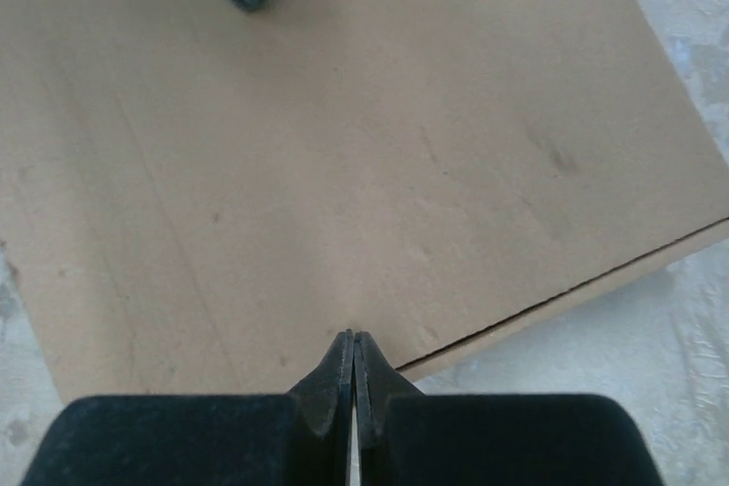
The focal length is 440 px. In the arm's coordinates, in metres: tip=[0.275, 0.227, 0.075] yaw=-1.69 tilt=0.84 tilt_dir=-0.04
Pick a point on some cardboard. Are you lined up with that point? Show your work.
Cardboard: at (278, 152)
Spot straight below the gripper: (356, 324)
Error right in the image ≈ -0.030 m
Error up in the image ≈ 0.062 m
Image right, in the arm's axes = (cos(yaw), sin(yaw)) = (cos(-1.69), sin(-1.69)) = (-0.119, -0.993)
Image up, in the arm's axes = (-sin(yaw), cos(yaw)) = (0.993, -0.119)
Move = error right × image right + error up × image up = -0.030 × (-0.119, -0.993) + 0.062 × (0.993, -0.119) = (0.065, 0.022) m
New position = tip + move = (0.275, 0.227) + (0.065, 0.022) = (0.340, 0.249) m
Distance to move = √(0.065² + 0.022²) = 0.069 m
Lined up (within 0.02 m)? 0.069 ≥ 0.02, so no
